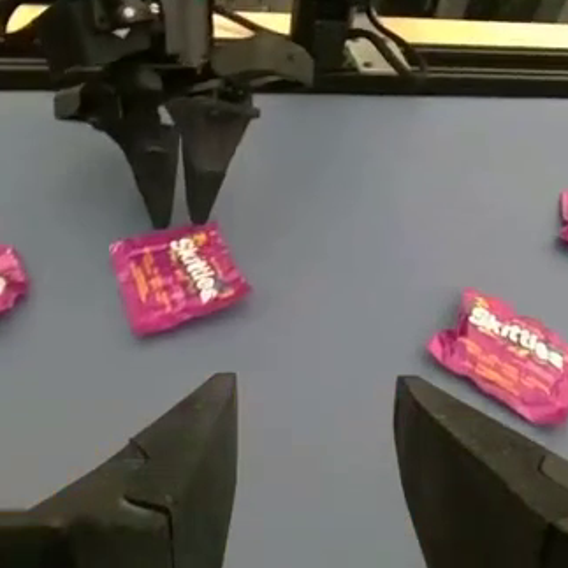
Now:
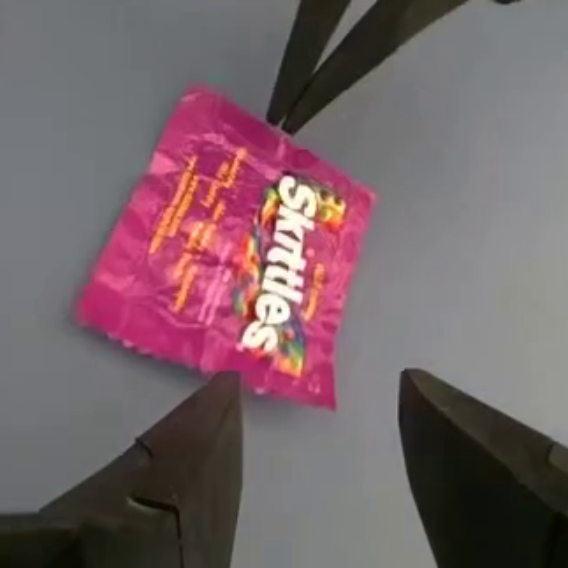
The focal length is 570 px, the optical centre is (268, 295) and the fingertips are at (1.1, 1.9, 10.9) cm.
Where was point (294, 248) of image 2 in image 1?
[196, 260]
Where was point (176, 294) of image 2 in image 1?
[165, 306]
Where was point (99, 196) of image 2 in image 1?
[110, 305]
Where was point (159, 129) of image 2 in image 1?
[113, 264]
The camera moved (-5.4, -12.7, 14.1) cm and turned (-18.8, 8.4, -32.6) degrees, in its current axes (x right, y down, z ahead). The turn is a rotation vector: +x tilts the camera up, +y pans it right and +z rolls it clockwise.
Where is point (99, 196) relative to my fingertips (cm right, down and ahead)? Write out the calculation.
In image 1: (110, 305)
Lens distortion: small
Corrected for the turn = (110, 305) rotated by (18.8, -8.4, 32.6) degrees = (82, -9)
Disparity in y = -9 - 196 = -205 px
Pixels from centre = -9 - 295 = -304 px
Depth = (focal length · move down - pixels from centre · move ahead) / disparity = (570 · (-12.7) - (-304) · 14.1) / (-205) = (-7239 - (-4286.4)) / (-205) = -2952.6 / (-205) = 14.4 cm
Right of the camera = (x - centre x) · depth / focal length = (99 - 268) · 14.4 / 570 = -4.3 cm
Down from the camera = (y - centre y) · depth / focal length = (196 - 295) · 14.4 / 570 = -2.5 cm
From the fingertips = (right, down, depth) - fingertips = (-4.3, -2.5, 14.4) - (1.1, 1.9, 10.9) = (-5.4, -4.4, 3.5) cm
Would closing now pinch that exact spot? no
